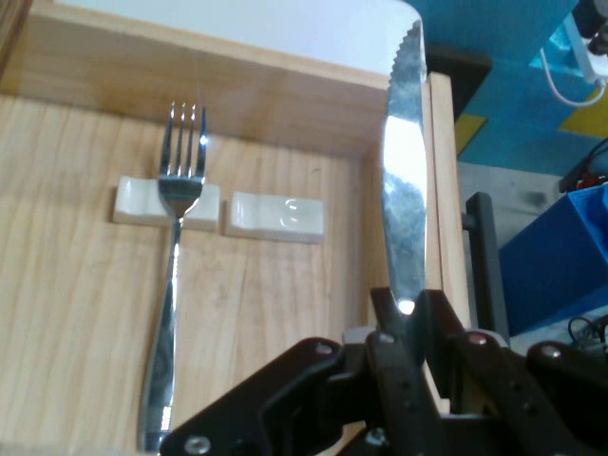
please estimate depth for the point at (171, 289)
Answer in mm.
It's roughly 406 millimetres from the lens.

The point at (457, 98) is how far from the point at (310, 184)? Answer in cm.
They're about 68.6 centimetres apart.

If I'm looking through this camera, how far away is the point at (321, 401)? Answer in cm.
13.2 centimetres, roughly.

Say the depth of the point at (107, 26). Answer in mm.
Close to 401 millimetres.

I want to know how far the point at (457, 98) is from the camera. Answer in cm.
Looks like 107.6 centimetres.

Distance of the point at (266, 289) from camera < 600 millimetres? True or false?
true

